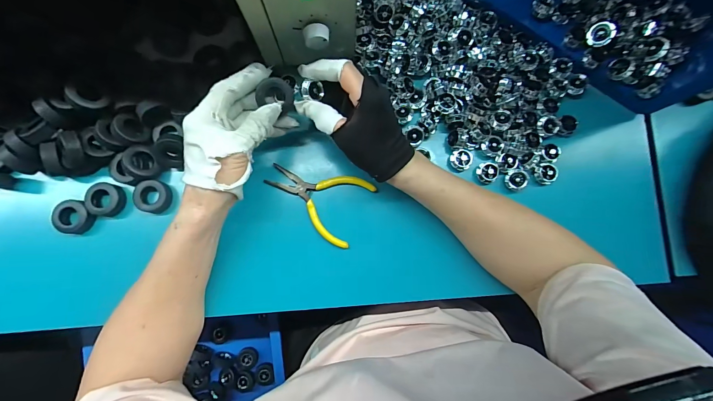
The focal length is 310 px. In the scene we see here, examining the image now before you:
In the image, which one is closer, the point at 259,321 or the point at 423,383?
the point at 423,383

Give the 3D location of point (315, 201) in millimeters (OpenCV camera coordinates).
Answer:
(-50, 1, 382)

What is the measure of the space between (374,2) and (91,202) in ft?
1.312

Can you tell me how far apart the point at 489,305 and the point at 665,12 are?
17.18 inches

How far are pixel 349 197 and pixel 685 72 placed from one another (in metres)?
0.387

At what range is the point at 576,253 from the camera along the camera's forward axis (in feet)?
0.977

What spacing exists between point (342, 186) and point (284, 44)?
172 mm

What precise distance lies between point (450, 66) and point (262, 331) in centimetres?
50.8

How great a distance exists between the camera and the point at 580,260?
29.3 centimetres

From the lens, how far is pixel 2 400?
0.535 m

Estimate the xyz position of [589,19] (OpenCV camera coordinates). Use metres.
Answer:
(0.271, -0.210, 0.364)

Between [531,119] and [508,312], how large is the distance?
0.956 feet

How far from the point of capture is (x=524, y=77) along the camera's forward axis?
14.75 inches

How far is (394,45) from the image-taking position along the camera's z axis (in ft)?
1.203

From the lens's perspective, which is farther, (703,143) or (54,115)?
(703,143)

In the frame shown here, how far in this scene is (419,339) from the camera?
38.2 centimetres

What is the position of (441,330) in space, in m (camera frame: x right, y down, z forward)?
(0.106, 0.164, 0.395)

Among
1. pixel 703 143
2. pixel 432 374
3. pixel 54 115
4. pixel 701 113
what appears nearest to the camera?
pixel 432 374

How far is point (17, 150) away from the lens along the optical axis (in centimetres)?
33.2

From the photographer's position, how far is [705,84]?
31.9 cm

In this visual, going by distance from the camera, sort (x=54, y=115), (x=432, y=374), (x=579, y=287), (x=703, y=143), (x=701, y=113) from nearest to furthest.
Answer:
(x=579, y=287) → (x=432, y=374) → (x=54, y=115) → (x=703, y=143) → (x=701, y=113)

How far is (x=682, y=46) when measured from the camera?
0.347 m

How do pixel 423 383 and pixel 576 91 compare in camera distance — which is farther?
pixel 576 91
